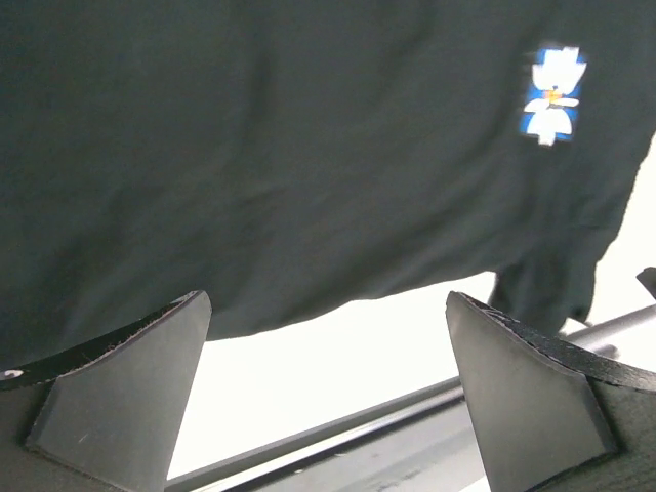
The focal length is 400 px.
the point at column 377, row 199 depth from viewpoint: 265 millimetres
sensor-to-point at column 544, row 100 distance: 321 millimetres
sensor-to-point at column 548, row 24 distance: 298 millimetres
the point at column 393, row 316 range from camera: 307 millimetres
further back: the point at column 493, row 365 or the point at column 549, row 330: the point at column 549, row 330
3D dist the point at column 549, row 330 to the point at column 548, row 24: 296 millimetres
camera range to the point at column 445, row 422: 385 millimetres
